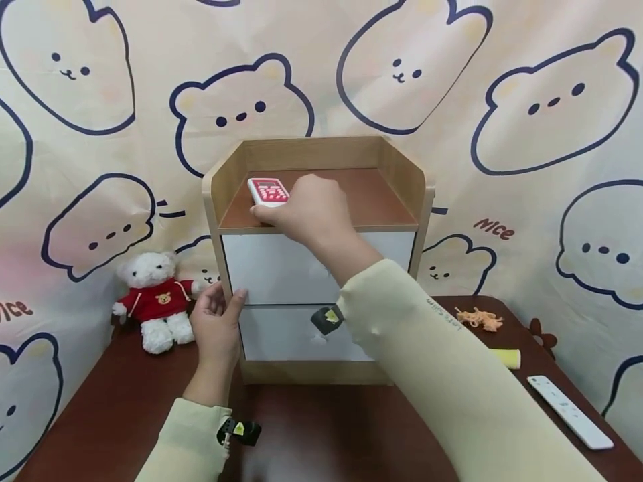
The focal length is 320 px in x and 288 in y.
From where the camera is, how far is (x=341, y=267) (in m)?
0.337

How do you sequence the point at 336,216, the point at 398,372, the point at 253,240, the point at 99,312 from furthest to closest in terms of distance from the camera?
the point at 99,312, the point at 253,240, the point at 336,216, the point at 398,372

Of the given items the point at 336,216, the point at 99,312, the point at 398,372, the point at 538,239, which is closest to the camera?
the point at 398,372

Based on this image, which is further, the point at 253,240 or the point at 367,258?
the point at 253,240

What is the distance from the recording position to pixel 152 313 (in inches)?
28.56

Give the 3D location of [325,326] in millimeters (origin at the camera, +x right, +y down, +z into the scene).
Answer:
(4, 106, 357)

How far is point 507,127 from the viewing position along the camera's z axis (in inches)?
25.59

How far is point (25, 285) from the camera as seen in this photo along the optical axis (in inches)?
19.01

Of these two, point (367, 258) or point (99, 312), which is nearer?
point (367, 258)

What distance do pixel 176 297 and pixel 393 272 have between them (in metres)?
0.614

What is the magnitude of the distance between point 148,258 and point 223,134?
1.223ft

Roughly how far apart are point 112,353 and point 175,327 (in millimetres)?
143

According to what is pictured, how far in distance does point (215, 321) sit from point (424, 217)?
1.106 feet

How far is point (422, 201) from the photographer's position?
44.0 centimetres

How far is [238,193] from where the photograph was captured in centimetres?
55.7

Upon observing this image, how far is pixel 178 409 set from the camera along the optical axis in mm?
400

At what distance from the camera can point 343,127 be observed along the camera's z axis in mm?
661

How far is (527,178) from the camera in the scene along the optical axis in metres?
0.716

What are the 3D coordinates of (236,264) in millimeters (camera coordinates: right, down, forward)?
(-128, 40, 473)

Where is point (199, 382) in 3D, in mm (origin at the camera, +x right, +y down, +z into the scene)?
(-168, 218, 428)

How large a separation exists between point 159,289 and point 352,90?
2.136ft

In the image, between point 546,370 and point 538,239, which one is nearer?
point 546,370

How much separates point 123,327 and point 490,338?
0.881 m
